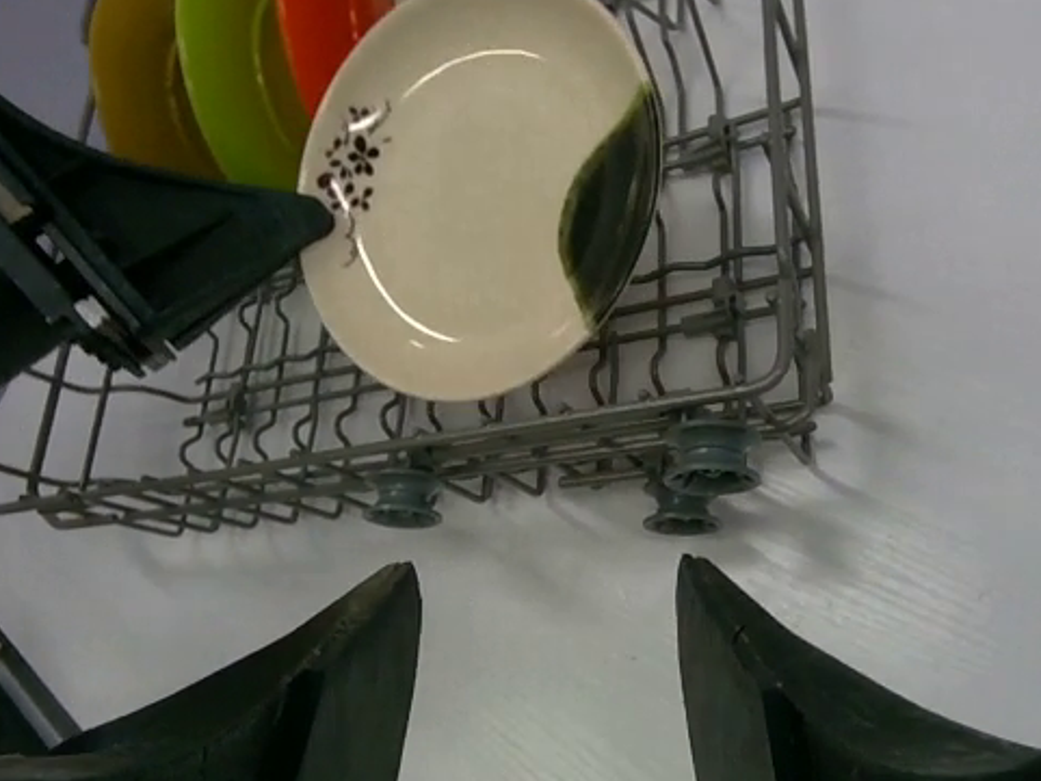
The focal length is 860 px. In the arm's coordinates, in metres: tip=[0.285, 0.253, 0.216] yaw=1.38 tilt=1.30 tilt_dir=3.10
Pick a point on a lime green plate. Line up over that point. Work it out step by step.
Lime green plate: at (239, 48)
Spot straight below the gripper: (815, 699)
Error right in the image ≈ -0.194 m
Error up in the image ≈ 0.284 m
Image right, in the arm's axes = (cos(yaw), sin(yaw)) = (cos(1.38), sin(1.38)) = (0.190, 0.982)
Image up, in the arm's axes = (-sin(yaw), cos(yaw)) = (-0.982, 0.190)
Move = error right × image right + error up × image up = -0.194 × (0.190, 0.982) + 0.284 × (-0.982, 0.190) = (-0.316, -0.137) m
Target = tip + move = (0.285, 0.253) + (-0.316, -0.137) = (-0.031, 0.116) m
Distance to move = √((-0.316)² + (-0.137)²) = 0.344 m
Lined up before moving (within 0.02 m)? 0.344 ≥ 0.02, so no
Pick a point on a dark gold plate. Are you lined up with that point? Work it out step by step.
Dark gold plate: at (143, 48)
Spot straight below the gripper: (815, 699)
Error right in the image ≈ -0.251 m
Error up in the image ≈ 0.304 m
Image right, in the arm's axes = (cos(yaw), sin(yaw)) = (cos(1.38), sin(1.38)) = (0.190, 0.982)
Image up, in the arm's axes = (-sin(yaw), cos(yaw)) = (-0.982, 0.190)
Move = error right × image right + error up × image up = -0.251 × (0.190, 0.982) + 0.304 × (-0.982, 0.190) = (-0.346, -0.189) m
Target = tip + move = (0.285, 0.253) + (-0.346, -0.189) = (-0.061, 0.064) m
Distance to move = √((-0.346)² + (-0.189)²) = 0.394 m
Lined up (within 0.02 m)? 0.394 ≥ 0.02, so no
